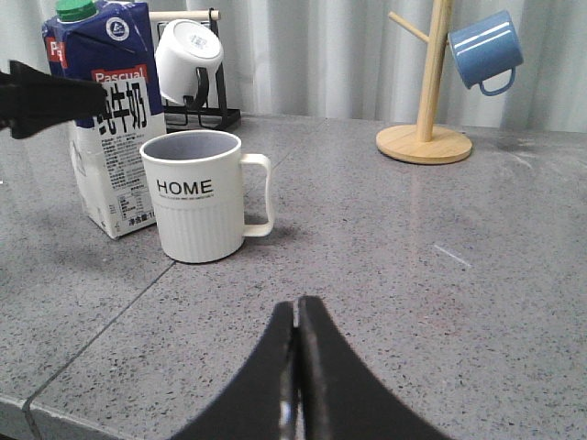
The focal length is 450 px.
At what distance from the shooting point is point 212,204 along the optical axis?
0.367m

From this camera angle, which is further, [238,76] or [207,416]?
[238,76]

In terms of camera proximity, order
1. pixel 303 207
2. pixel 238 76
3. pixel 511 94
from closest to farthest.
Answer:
pixel 303 207
pixel 511 94
pixel 238 76

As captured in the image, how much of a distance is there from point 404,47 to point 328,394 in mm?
738

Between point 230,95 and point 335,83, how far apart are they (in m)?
0.209

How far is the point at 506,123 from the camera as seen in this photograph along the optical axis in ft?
2.461

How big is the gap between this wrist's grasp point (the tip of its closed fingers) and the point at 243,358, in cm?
19.4

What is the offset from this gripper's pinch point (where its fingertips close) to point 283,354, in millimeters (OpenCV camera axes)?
(-4, -5, -31)

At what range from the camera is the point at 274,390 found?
0.074 metres

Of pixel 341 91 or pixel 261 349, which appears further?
pixel 341 91

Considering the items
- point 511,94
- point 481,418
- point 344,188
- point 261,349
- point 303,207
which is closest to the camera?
point 261,349

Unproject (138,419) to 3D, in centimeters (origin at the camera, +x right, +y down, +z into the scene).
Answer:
(-8.6, 11.9, 25.8)

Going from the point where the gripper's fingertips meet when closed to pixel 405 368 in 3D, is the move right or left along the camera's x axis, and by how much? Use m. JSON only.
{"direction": "right", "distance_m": 0.069}

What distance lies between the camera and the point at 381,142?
0.627m

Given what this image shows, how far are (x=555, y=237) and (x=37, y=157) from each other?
650mm

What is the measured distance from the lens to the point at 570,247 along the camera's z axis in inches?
15.94

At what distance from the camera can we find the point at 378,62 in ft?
2.534

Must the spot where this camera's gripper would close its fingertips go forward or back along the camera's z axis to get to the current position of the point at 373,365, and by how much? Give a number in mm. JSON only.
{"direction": "forward", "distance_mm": 172}

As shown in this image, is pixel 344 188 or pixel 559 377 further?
pixel 344 188

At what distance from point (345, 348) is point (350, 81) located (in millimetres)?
745

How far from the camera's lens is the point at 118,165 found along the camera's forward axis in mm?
408

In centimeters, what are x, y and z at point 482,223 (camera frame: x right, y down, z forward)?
(18.9, 1.4, 44.6)

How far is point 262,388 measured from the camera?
7.5cm

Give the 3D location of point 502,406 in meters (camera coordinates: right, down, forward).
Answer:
(0.121, 0.112, 0.260)

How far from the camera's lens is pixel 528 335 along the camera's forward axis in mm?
310

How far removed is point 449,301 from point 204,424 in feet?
1.017

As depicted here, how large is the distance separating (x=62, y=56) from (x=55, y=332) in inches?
8.24
